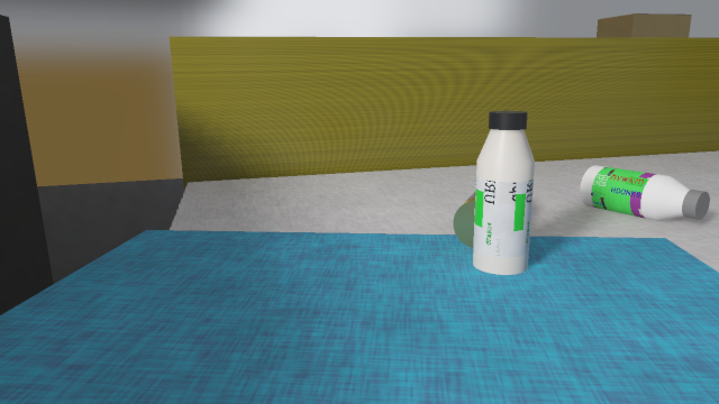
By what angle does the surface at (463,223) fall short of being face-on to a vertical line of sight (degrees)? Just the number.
90
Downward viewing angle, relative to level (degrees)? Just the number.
14
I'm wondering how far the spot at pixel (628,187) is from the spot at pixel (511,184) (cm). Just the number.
24.5
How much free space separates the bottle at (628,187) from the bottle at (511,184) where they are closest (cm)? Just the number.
20.0
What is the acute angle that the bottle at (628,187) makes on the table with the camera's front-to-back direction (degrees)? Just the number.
33
